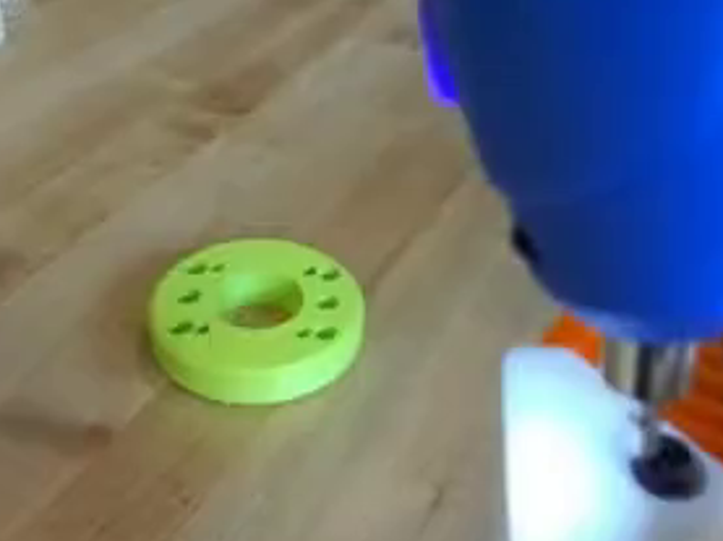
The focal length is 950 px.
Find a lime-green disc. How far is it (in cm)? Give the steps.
Position in the image: (259, 307)
Opposite edges: (150, 322), (364, 322)
Apparent size = 364 - 150 = 214 px
Real size ≈ 8.7 cm
Distance from the camera = focal length · real size / apparent size = 950 · 8.7 / 214 = 38.6 cm
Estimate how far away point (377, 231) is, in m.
0.489
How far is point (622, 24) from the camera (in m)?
0.093
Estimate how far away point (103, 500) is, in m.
0.339
